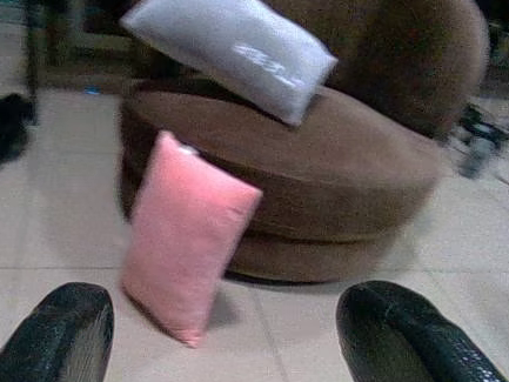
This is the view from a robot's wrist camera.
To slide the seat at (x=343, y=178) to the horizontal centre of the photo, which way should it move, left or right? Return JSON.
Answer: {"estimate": "left"}
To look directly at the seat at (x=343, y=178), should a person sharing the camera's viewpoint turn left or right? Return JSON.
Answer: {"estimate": "right"}
